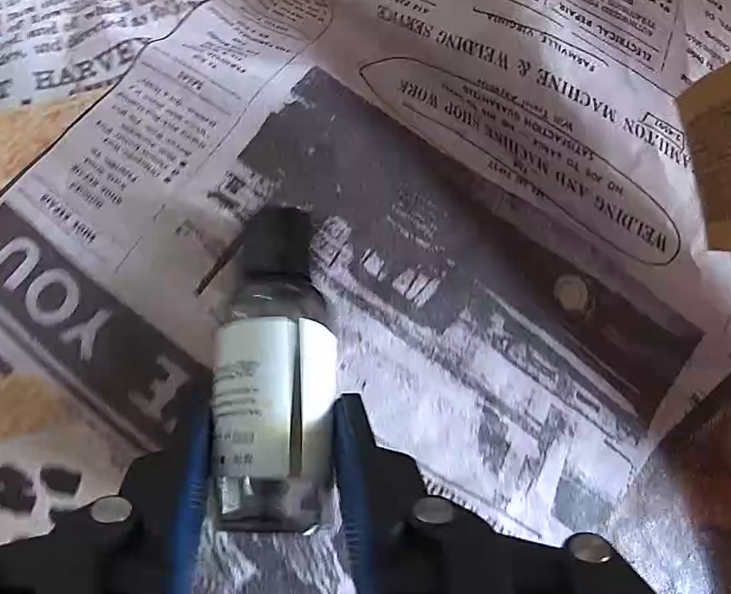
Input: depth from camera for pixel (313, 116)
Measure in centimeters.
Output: 15.8 cm or so.
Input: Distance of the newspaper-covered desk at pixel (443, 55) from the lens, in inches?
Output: I'd say 6.2 in.
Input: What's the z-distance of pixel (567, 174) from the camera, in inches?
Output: Maybe 5.9 in.
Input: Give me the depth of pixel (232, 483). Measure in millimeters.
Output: It's about 97 mm away.
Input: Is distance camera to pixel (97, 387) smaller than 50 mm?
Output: No.
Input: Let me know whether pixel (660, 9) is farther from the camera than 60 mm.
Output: Yes.
